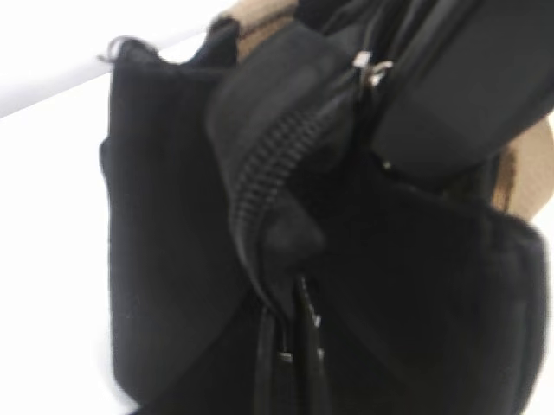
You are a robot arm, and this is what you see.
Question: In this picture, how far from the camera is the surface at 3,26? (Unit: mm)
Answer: 330mm

